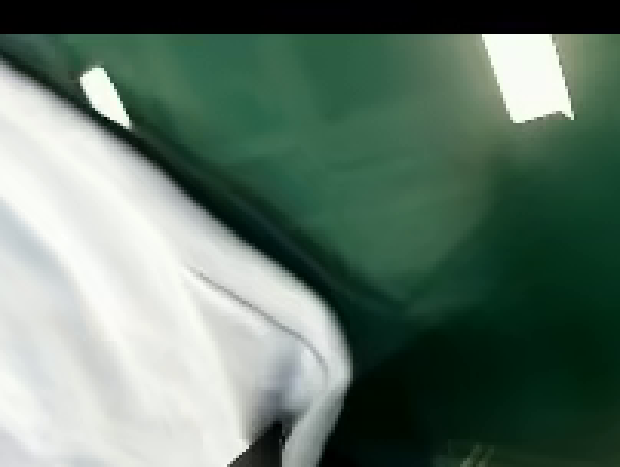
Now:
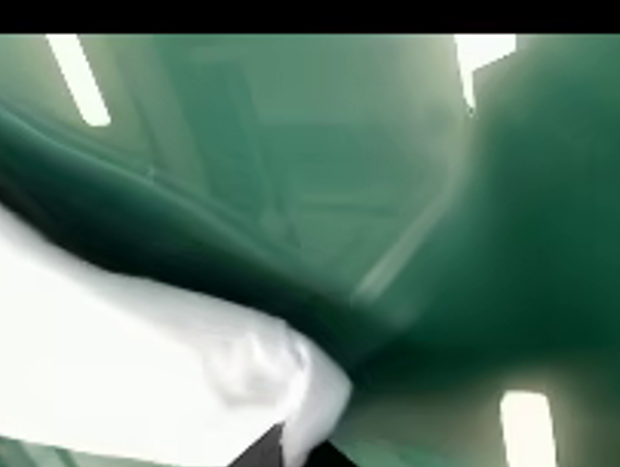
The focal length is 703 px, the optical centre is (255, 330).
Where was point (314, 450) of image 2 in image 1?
on the gripper
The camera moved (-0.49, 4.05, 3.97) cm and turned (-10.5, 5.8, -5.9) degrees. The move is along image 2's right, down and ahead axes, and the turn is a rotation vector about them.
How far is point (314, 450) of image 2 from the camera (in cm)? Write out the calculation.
Match in image 1: it moves with the camera, so can't triangulate
Depth by eye ≈ 14.6 cm
